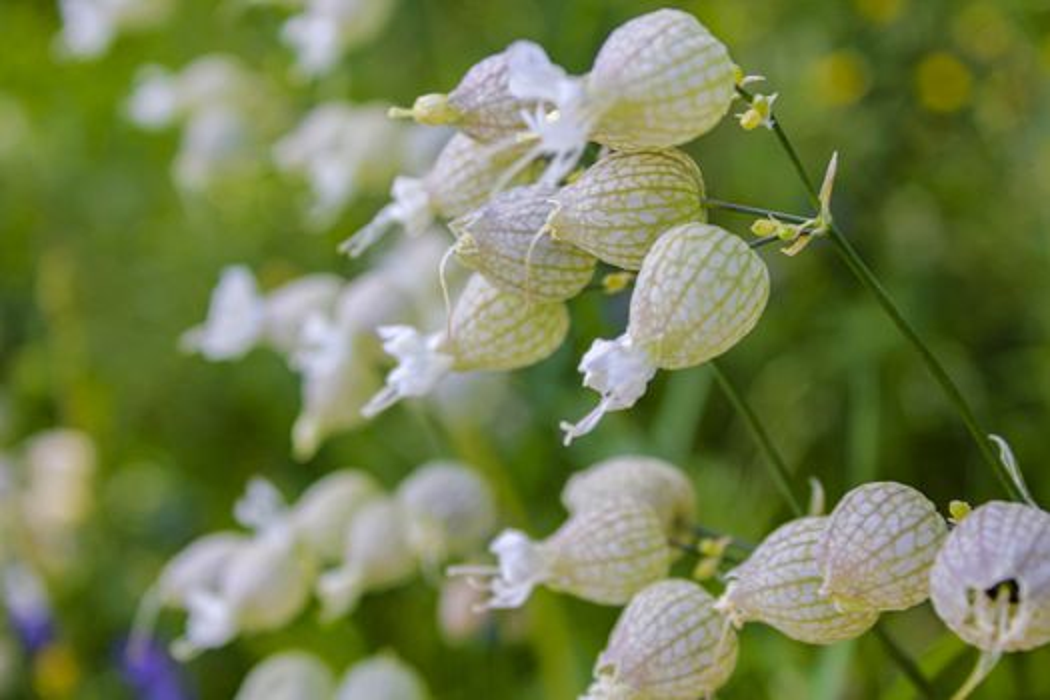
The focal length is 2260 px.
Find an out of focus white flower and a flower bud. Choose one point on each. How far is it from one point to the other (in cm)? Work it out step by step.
Out of focus white flower: pixel (205, 117), depth: about 36.4 cm
Flower bud: pixel (677, 315), depth: about 19.4 cm
Difference across the image: about 7.3 cm
Depth difference = 36.4 - 19.4 = 17.0 cm
Total distance = sqrt(difference across the image^2 + depth difference^2) = sqrt(7.3^2 + 17.0^2) = 18.5 cm
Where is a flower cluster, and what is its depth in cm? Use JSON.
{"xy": [577, 215], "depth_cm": 19.7}
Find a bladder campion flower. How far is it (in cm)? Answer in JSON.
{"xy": [579, 557], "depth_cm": 21.9}
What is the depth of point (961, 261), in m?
0.398
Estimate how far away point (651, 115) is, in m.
0.192
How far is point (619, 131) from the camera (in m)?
0.192
